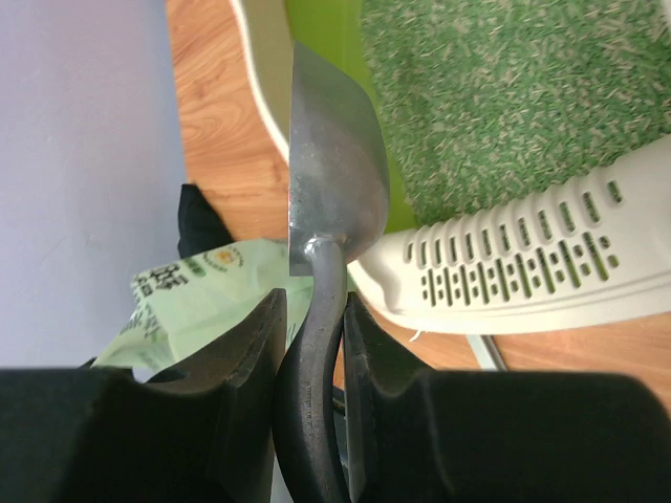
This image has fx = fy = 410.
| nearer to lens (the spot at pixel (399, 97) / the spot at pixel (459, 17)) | The spot at pixel (459, 17) |
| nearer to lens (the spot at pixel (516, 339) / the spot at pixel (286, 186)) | The spot at pixel (516, 339) |
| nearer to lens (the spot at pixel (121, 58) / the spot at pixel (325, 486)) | The spot at pixel (325, 486) |
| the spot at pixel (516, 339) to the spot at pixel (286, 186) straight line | 35.3 centimetres |
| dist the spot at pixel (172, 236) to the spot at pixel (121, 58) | 34.9 centimetres |
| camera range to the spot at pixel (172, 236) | 84.8 centimetres |
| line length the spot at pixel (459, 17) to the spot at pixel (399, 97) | 7.9 centimetres |
